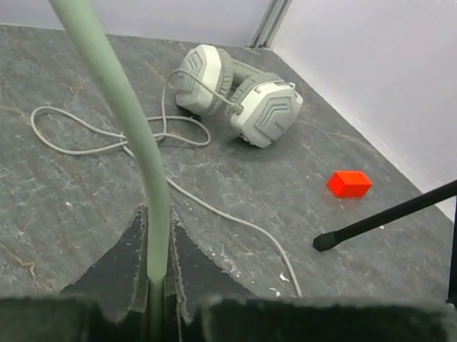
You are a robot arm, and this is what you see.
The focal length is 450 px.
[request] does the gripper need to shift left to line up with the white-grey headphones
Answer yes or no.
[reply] No.
